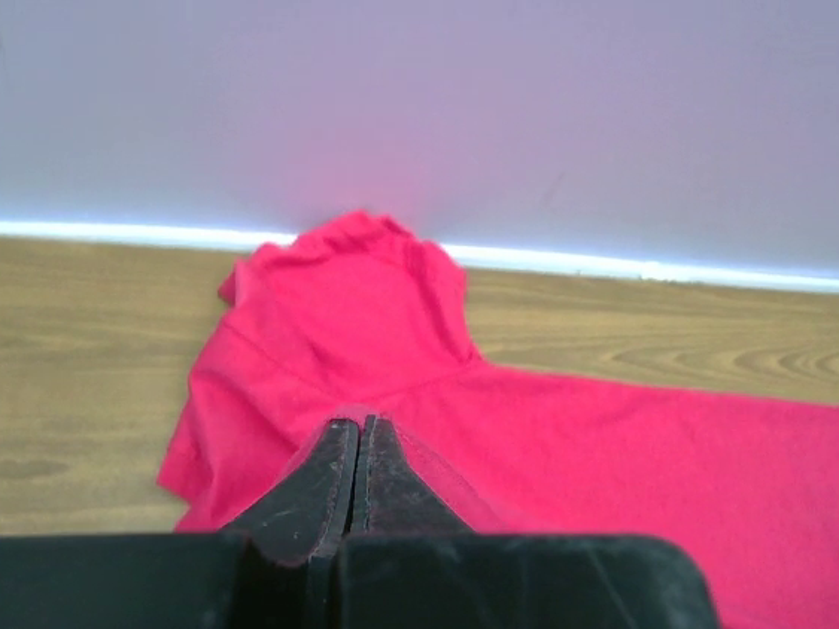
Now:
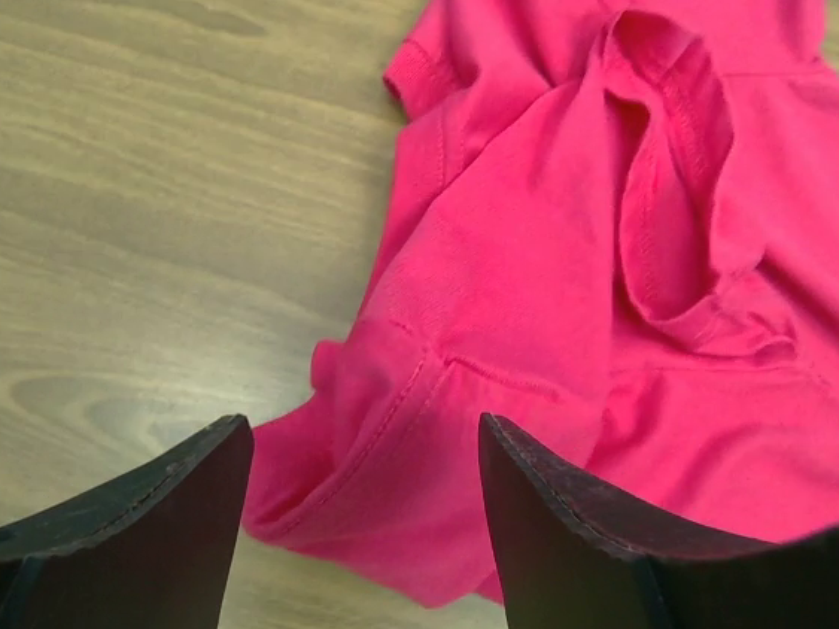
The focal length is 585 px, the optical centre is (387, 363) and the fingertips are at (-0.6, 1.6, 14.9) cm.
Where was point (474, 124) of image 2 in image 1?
[216, 510]
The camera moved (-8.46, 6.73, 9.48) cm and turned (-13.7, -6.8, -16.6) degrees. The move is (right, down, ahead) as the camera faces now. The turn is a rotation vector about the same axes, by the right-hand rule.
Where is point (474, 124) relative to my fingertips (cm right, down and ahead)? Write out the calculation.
Same point in image 1: (216, 510)
Lens distortion: small
Without the rotation = (216, 510) rotated by (13.7, 6.8, 16.6) degrees = (278, 325)
Shift in y = 325 - 124 = 201 px
Pixels from centre = 325 - 363 = -38 px
Depth = (focal length · move down - pixels from centre · move ahead) / shift = (585 · 6.73 - (-38) · 9.48) / 201 = (3937.05 - (-360.24)) / 201 = 4297.29 / 201 = 21.4 cm
Right of the camera = (x - centre x) · depth / focal length = (474 - 387) · 21.4 / 585 = 3.2 cm
Down from the camera = (y - centre y) · depth / focal length = (124 - 363) · 21.4 / 585 = -8.7 cm
From the fingertips = (right, down, depth) - fingertips = (3.2, -8.7, 21.4) - (-0.6, 1.6, 14.9) = (3.8, -10.3, 6.5) cm
Between the fingers? no
